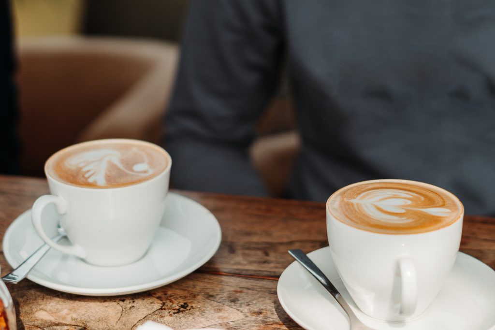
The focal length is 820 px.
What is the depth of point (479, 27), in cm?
87.3
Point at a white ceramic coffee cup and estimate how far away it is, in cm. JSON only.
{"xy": [393, 265], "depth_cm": 51.9}
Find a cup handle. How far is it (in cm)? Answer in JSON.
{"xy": [39, 227], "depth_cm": 59.9}
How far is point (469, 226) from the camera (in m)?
0.69
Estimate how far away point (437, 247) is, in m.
0.52
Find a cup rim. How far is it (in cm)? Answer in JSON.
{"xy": [403, 181], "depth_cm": 58.9}
